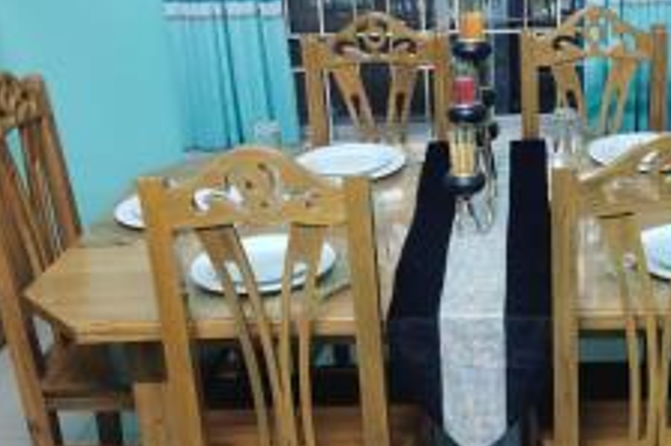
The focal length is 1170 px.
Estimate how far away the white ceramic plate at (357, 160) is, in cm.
268.9
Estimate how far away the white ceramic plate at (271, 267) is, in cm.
212.1
